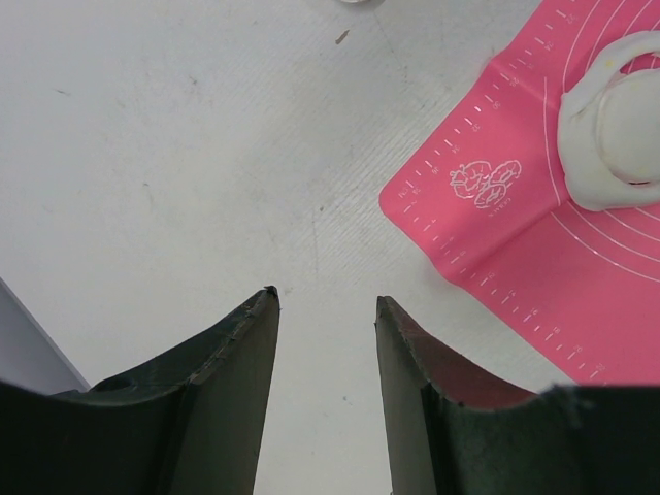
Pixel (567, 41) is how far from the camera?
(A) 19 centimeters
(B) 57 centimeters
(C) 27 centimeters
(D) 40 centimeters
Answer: (C)
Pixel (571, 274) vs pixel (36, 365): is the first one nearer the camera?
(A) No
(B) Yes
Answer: (B)
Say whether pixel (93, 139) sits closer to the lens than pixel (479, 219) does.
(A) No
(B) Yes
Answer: (A)
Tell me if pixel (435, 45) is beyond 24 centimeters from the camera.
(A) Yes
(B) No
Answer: (A)
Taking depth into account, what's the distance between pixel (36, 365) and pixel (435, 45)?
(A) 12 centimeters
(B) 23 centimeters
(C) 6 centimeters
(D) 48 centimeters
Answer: (D)
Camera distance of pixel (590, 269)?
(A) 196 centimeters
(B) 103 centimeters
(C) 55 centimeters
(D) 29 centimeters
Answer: (D)
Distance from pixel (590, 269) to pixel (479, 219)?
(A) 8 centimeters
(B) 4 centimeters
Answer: (A)
